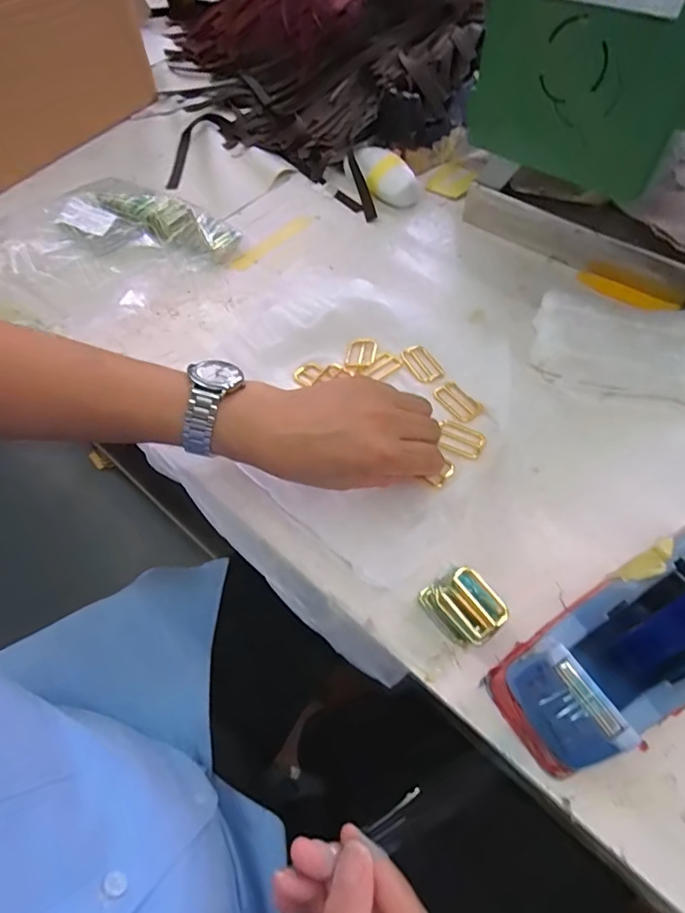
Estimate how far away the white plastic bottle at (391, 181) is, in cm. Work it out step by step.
Opposite edges: (374, 147), (402, 209)
Actual size ≈ 9.1 cm
Size in the image = √((402 − 374)² + (209 − 147)²) = 68 px
Focal length ≈ 490 px
Depth = focal length × actual size / size in the image = 490 × 9.1 / 68 = 65.6 cm
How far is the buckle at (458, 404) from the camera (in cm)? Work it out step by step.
Opposite edges: (437, 387), (476, 418)
Actual size ≈ 4.7 cm
Size in the image = √((476 − 437)² + (418 − 387)²) = 50 px
Depth = focal length × actual size / size in the image = 490 × 4.7 / 50 = 46.1 cm
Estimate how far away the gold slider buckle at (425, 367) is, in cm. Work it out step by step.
Opposite edges: (407, 348), (435, 381)
Actual size ≈ 4.4 cm
Size in the image = √((435 − 407)² + (381 − 348)²) = 43 px
Depth = focal length × actual size / size in the image = 490 × 4.4 / 43 = 50.1 cm
